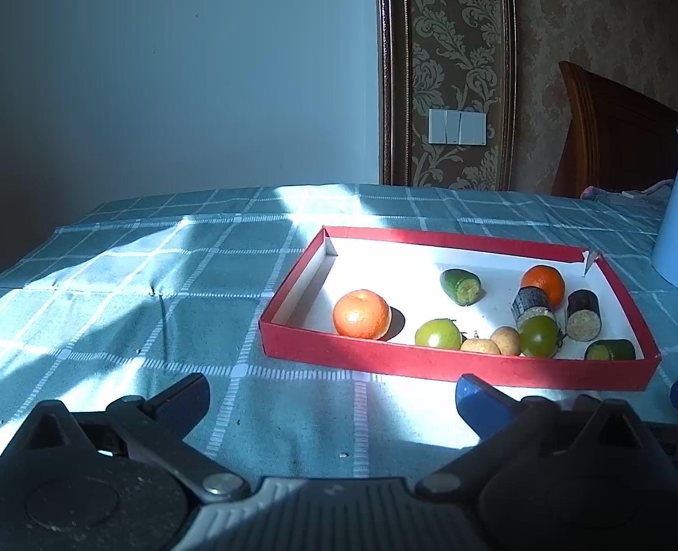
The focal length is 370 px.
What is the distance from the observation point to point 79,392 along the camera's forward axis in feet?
0.75

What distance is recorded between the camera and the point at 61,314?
12.63 inches

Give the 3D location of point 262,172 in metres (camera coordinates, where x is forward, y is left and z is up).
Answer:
(0.879, 0.186, 0.252)

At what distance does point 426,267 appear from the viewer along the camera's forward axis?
0.39 meters

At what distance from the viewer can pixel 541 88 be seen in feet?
3.02

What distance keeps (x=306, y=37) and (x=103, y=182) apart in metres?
0.62

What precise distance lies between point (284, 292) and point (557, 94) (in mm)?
1146

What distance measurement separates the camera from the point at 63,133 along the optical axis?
2.338 feet

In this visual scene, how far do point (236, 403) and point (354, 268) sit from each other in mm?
201

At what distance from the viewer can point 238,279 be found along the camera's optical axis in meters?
0.38

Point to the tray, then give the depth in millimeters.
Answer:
[443,363], 234 millimeters

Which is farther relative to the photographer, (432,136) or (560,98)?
(560,98)

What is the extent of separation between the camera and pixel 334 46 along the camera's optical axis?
2.475 ft

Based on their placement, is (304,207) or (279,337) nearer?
(279,337)

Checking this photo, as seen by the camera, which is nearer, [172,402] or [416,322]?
[172,402]

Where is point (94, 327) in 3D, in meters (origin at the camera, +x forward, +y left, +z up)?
(0.303, 0.236, -0.049)

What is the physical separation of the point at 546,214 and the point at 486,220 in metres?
0.13

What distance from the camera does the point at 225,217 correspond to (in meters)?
0.54
